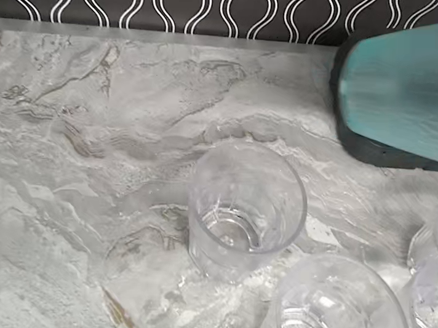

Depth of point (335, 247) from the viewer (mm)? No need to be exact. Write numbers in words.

three hundred eighty-four millimetres

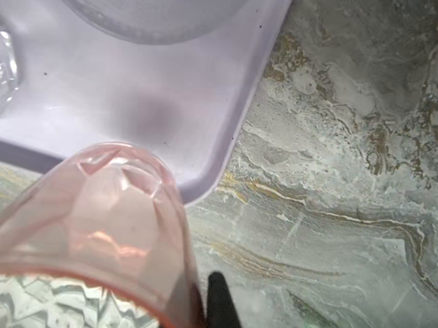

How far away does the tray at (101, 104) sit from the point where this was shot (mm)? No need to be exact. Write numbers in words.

one hundred eighty-two millimetres

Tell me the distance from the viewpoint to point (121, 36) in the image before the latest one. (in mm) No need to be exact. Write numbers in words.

four hundred seventy-three millimetres

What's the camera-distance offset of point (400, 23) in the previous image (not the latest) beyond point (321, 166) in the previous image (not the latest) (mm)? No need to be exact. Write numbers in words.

one hundred thirteen millimetres

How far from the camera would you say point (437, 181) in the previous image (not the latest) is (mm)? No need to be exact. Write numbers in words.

four hundred forty-one millimetres

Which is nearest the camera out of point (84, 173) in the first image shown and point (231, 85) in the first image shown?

point (84, 173) in the first image shown

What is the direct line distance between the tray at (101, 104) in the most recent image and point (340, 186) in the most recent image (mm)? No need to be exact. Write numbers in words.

one hundred fifty-nine millimetres

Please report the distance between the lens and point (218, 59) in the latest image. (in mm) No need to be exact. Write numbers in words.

one hundred seventy-seven millimetres

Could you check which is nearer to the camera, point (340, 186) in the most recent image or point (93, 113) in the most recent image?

point (93, 113) in the most recent image

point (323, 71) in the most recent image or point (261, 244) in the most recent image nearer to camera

point (323, 71) in the most recent image

